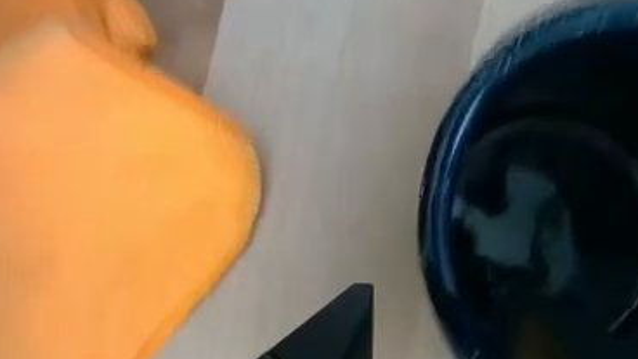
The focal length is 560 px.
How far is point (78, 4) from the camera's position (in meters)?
0.199

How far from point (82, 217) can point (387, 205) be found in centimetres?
10.3

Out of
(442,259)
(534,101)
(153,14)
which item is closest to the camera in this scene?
(442,259)

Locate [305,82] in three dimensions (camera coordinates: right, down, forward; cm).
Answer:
(-0.4, -3.5, 21.0)

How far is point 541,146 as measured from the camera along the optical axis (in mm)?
174

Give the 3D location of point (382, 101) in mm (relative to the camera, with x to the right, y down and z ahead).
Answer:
(24, -28, 206)

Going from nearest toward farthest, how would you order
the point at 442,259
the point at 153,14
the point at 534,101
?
the point at 442,259, the point at 534,101, the point at 153,14

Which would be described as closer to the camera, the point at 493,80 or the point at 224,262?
the point at 493,80

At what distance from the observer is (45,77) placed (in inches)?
7.25

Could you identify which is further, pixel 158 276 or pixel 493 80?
pixel 158 276

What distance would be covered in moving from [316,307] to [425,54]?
100mm

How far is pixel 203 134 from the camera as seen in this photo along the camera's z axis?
187 millimetres

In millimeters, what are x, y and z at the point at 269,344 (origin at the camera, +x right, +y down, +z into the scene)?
(-17, 58, 200)

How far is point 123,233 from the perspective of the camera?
0.645 feet

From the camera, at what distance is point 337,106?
20.8 cm

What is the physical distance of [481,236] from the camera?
179 millimetres

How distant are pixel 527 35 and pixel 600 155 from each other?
0.076 metres

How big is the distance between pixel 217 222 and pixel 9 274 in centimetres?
7.3

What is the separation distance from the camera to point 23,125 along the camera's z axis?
0.193 m

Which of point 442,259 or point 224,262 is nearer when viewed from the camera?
point 442,259

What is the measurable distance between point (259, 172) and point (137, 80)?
47 mm

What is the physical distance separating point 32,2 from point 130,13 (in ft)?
0.098

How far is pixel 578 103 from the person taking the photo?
15.7 cm
